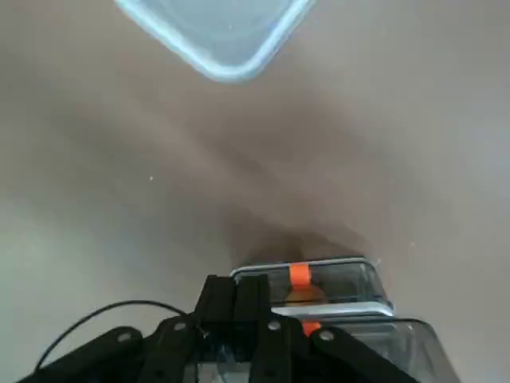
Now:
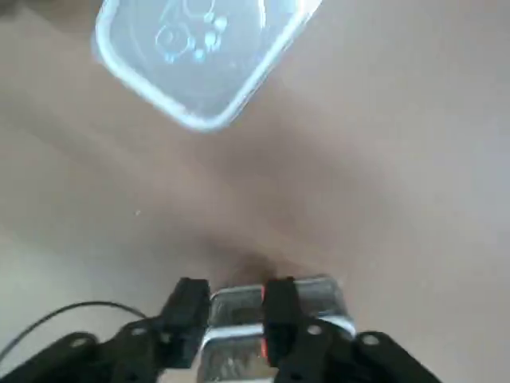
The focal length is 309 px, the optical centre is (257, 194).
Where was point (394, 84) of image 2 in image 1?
[464, 25]
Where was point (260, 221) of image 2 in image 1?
[289, 192]
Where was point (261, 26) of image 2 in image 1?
out of view
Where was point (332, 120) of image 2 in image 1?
[382, 72]
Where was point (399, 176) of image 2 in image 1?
[456, 143]
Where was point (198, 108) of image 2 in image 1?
[221, 56]
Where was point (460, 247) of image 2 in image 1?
out of view
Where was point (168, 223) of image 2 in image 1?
[186, 193]
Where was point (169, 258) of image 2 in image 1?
[186, 231]
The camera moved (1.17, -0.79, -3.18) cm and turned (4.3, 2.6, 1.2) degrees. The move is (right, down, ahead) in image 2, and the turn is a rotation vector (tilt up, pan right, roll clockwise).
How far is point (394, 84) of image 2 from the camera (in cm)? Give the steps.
In image 1: (464, 25)
Lens distortion: small
With the camera's turn undone = (464, 25) rotated by (-4.3, -2.6, -1.2) degrees = (434, 54)
Parallax in x = 434 − 394 = 40 px
Pixels from centre = 434 − 257 = 177 px
Depth = (focal length × move right − pixels from centre × move ahead) ÷ parallax = (309 × 1.17 − 177 × (-3.18)) ÷ 40 = (361.53 − (-562.86)) ÷ 40 = 924.39 ÷ 40 = 23.1 cm
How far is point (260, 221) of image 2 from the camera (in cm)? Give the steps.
In image 1: (289, 192)
Lens distortion: small
With the camera's turn undone = (289, 192) rotated by (-4.3, -2.6, -1.2) degrees = (275, 215)
Parallax in x = 275 − 260 = 15 px
Pixels from centre = 275 − 257 = 18 px
Depth = (focal length × move right − pixels from centre × move ahead) ÷ parallax = (309 × 1.17 − 18 × (-3.18)) ÷ 15 = (361.53 − (-57.24)) ÷ 15 = 418.77 ÷ 15 = 27.9 cm
